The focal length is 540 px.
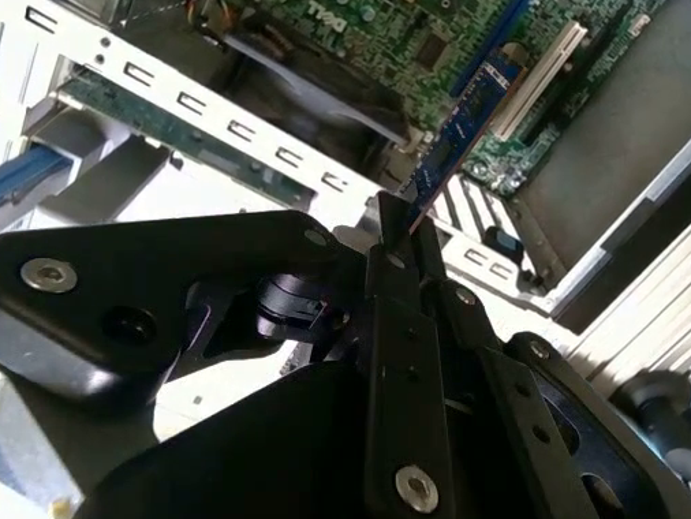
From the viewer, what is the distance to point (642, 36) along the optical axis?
33.4 cm

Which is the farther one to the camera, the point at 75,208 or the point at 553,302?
the point at 75,208

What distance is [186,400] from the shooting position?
0.539 metres

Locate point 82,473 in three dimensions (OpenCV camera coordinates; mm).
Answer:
(-31, 25, 65)

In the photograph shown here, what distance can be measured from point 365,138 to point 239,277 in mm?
161

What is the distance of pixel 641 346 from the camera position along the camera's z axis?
19.24 inches

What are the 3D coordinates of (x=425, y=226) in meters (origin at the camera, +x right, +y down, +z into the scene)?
(0.022, -0.009, 0.148)

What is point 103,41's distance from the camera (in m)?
0.208

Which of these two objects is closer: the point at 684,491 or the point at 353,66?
the point at 684,491

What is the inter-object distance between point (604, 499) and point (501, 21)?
12.54 inches

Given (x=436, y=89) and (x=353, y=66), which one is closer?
(x=353, y=66)

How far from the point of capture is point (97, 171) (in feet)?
1.115

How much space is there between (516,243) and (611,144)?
105 millimetres

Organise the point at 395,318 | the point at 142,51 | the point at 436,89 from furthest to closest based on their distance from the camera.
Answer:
the point at 436,89
the point at 142,51
the point at 395,318

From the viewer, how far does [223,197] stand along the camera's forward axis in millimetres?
419

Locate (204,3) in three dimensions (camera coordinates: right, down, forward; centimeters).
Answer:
(-7.5, -13.6, 28.8)

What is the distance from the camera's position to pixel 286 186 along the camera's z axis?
0.357 m

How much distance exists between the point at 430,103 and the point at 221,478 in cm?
33.9

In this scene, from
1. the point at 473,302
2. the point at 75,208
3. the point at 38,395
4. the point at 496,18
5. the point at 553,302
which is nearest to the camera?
the point at 38,395

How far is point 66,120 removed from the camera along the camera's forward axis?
384 millimetres

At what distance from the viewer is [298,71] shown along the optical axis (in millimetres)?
233

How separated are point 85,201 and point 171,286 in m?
0.252

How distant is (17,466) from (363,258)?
0.076 meters
